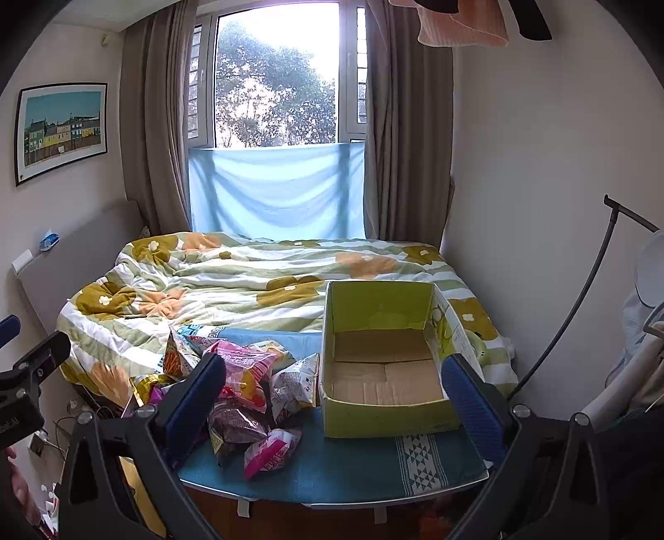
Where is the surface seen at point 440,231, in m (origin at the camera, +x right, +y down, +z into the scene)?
(0.721, -0.336, 1.557)

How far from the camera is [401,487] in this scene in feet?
0.891

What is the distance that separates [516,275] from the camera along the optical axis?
0.814m

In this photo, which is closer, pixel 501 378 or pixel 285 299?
pixel 501 378

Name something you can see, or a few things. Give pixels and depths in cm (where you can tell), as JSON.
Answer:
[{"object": "box", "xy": [385, 415], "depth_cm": 30.7}, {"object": "black bent stand", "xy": [581, 299]}]

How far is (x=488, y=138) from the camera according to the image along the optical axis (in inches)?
34.25

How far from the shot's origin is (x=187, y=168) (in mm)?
1357

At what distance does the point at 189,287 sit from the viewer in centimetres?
105.1

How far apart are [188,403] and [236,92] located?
71.81 inches

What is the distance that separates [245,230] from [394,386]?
1.509 metres

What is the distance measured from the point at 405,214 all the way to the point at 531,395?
127.0 centimetres

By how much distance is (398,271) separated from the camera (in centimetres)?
113.6

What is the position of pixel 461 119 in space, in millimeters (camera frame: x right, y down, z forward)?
(718, -908, 1066)

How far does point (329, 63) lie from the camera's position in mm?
1170

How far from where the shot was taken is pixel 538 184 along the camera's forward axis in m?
0.619

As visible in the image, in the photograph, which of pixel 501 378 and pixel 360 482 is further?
pixel 501 378

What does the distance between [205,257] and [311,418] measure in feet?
3.492

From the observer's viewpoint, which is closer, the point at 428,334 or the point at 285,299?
the point at 428,334
